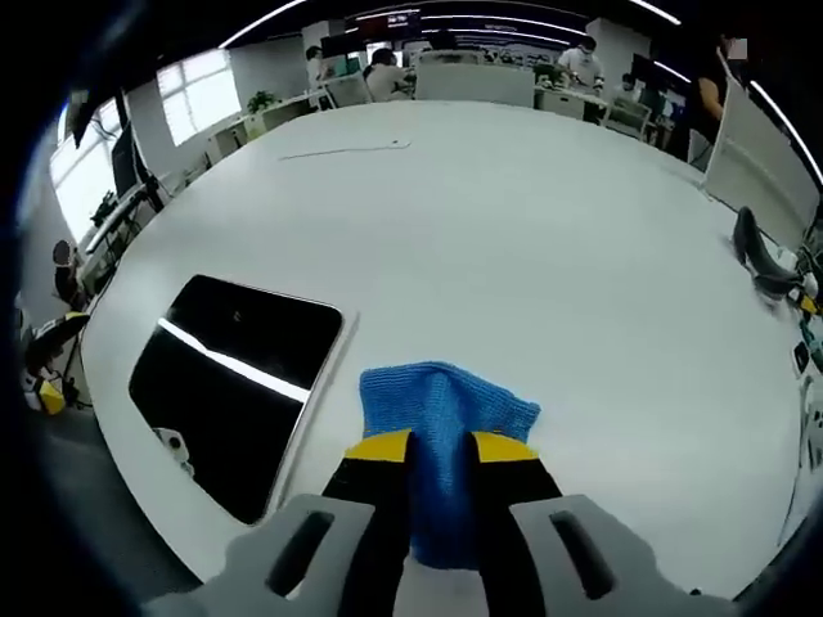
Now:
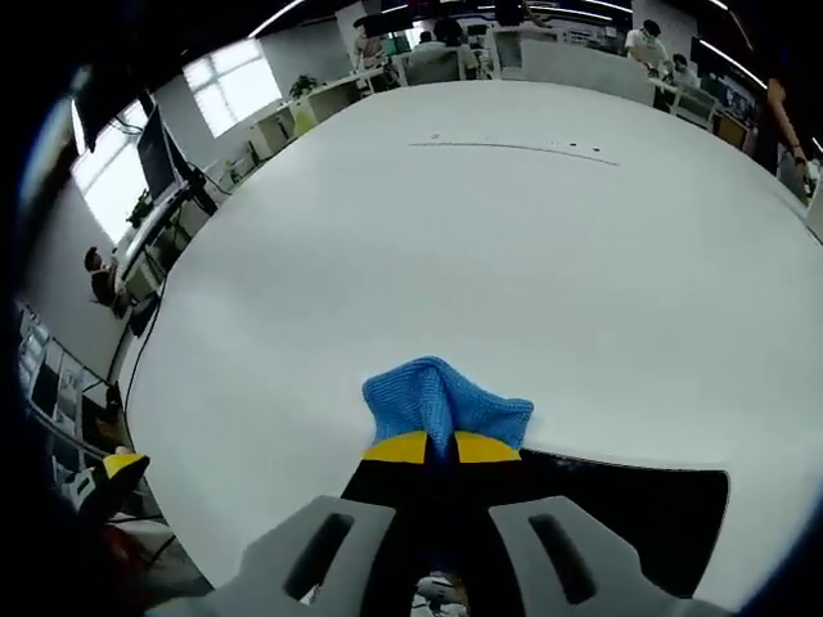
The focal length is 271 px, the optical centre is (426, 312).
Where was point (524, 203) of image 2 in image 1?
[305, 180]
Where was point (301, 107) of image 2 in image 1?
[255, 122]
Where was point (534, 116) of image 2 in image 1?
[382, 124]
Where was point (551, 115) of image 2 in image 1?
[399, 121]
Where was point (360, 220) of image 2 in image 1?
[224, 203]
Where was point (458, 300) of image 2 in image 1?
[238, 230]
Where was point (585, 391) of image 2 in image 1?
[265, 258]
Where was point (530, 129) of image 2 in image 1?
[365, 134]
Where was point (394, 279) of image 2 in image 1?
[221, 227]
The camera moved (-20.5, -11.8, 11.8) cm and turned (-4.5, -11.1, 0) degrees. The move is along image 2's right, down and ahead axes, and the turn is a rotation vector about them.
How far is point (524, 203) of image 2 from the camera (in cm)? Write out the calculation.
Match in image 1: (305, 180)
Lens distortion: too large to triangulate
Depth ≈ 22.9 cm
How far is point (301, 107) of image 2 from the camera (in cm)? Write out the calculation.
Match in image 1: (255, 122)
Lens distortion: too large to triangulate
Depth ≈ 245.6 cm
